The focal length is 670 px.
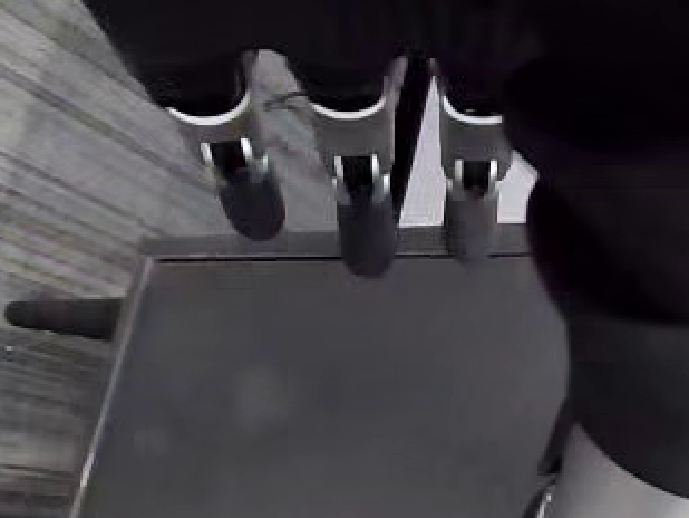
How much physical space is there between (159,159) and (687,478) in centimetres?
65.0

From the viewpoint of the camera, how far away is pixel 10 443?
567 mm

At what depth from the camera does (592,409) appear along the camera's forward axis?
78 mm

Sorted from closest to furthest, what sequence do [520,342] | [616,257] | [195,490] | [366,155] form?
1. [616,257]
2. [366,155]
3. [520,342]
4. [195,490]

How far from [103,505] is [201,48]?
395mm

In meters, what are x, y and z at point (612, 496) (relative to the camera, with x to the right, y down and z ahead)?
(0.037, 0.033, 0.085)

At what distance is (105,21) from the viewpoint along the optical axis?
0.095m

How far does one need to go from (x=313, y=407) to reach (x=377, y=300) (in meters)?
0.064

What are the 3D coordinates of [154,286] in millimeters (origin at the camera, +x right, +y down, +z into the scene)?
(-121, 20, 464)

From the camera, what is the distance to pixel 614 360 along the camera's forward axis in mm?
69

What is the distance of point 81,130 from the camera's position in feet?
2.046

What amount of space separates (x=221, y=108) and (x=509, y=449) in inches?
7.52

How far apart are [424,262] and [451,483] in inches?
4.20

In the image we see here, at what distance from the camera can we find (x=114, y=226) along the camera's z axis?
0.642 metres

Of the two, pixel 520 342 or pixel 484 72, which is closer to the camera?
pixel 484 72

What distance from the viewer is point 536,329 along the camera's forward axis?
0.899 ft

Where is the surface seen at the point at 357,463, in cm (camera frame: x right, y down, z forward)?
(0.6, 9.6, 31.0)

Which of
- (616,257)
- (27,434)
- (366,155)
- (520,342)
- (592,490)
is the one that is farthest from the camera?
(27,434)

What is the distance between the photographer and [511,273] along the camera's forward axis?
0.953 ft

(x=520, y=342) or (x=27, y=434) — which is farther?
(x=27, y=434)

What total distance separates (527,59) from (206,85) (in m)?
0.068

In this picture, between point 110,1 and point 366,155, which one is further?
point 366,155

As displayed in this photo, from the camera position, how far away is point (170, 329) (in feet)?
1.433
